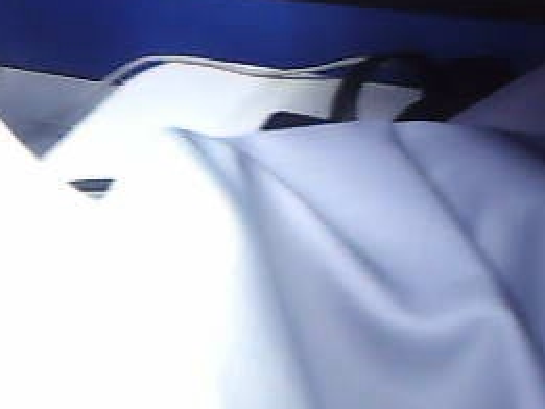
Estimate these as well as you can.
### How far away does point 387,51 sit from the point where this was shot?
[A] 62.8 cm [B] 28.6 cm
A

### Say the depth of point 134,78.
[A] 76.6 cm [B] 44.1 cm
A

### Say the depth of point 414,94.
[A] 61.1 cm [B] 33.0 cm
A

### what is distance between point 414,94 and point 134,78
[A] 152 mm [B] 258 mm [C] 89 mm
B

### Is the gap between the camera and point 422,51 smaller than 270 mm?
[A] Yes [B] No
B

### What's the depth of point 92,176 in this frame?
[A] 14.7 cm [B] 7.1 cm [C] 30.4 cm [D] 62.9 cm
D

